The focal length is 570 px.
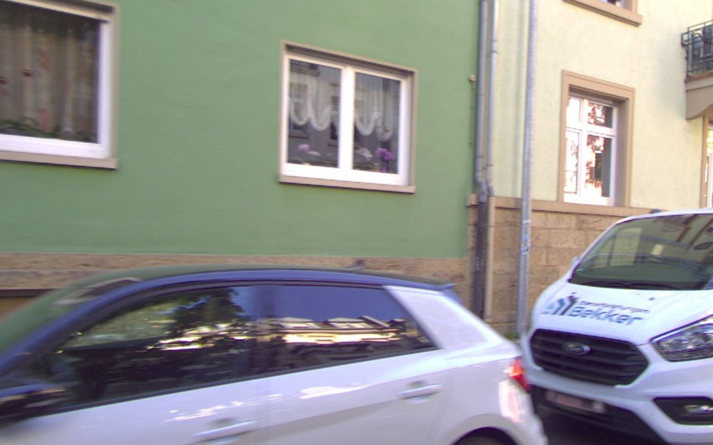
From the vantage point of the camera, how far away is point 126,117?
6.10 meters

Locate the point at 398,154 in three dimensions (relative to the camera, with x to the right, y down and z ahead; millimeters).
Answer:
(582, -904, 7906)

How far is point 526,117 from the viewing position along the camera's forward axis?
8576mm

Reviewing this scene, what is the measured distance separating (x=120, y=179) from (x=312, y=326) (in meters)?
3.39

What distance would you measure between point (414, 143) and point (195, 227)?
3.16 metres

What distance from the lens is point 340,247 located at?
287 inches

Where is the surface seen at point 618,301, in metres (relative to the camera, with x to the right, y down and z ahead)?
(1.98, 0.57, 4.22)

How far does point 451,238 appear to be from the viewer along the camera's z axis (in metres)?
8.17

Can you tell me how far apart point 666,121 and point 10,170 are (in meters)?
10.6

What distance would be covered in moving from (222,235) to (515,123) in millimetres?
4793

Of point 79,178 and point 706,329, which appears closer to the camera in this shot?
point 706,329

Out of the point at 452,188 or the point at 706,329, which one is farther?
the point at 452,188

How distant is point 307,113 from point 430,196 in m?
2.00

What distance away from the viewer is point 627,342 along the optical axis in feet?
12.7

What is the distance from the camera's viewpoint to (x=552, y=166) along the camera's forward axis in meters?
9.18

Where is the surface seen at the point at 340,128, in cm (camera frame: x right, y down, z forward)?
(-21, -118, 750)

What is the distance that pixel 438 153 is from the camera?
809cm

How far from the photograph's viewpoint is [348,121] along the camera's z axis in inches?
297

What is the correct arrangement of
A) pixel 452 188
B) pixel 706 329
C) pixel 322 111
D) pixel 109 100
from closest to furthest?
1. pixel 706 329
2. pixel 109 100
3. pixel 322 111
4. pixel 452 188

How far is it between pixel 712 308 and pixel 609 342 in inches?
28.1

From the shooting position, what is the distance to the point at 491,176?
8.58 meters

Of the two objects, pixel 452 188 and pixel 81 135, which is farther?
pixel 452 188

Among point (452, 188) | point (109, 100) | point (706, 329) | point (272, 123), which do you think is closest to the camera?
point (706, 329)
